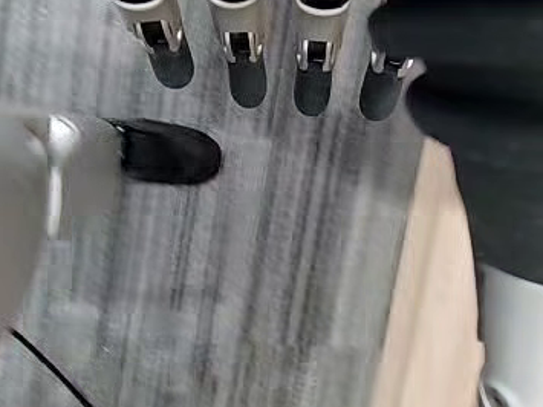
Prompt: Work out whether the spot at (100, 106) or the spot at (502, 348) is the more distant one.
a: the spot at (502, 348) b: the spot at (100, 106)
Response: b

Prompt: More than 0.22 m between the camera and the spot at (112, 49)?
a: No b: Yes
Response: b

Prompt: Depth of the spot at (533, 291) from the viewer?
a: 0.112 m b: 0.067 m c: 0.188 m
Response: b

